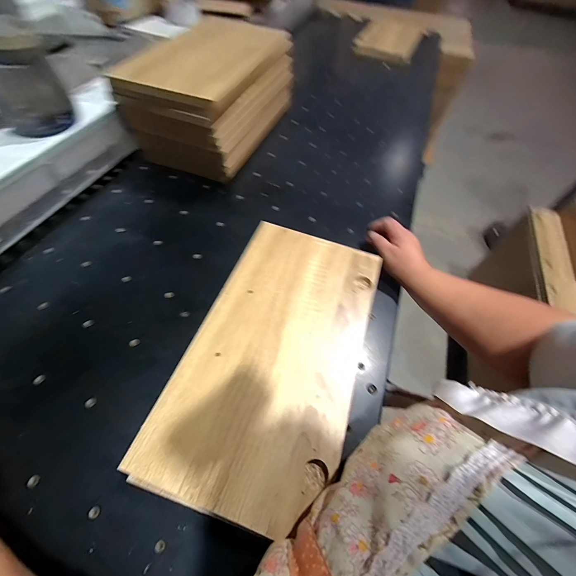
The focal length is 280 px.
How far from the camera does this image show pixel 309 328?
1.193 feet

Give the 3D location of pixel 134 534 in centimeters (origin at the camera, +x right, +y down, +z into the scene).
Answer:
(-15.3, 24.5, 28.0)

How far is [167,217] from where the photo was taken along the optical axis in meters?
0.521

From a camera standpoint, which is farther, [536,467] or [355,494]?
[355,494]

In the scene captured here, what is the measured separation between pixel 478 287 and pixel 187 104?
51.3 centimetres

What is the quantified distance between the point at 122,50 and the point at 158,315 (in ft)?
2.156

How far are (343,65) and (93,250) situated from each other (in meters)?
1.506

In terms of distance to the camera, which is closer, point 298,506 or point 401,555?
point 401,555

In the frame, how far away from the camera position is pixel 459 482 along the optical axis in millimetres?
176

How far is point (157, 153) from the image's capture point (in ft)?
1.894

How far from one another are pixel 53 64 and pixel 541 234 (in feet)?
4.673

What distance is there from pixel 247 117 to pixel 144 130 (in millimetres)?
195

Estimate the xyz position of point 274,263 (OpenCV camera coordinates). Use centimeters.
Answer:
(-1.9, -3.6, 41.5)

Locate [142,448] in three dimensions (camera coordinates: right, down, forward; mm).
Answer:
(-144, 159, 279)

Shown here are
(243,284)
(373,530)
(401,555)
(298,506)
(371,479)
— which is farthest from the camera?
(243,284)

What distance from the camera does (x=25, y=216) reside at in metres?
0.434

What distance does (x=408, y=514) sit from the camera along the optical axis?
0.175 m

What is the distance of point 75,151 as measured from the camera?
464 millimetres

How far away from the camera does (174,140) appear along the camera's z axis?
0.521m

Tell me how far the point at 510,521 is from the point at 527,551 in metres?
0.012

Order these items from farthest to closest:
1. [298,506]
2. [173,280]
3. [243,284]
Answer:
[173,280] → [243,284] → [298,506]

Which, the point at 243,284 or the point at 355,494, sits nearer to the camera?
the point at 355,494

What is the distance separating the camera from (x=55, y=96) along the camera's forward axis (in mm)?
401
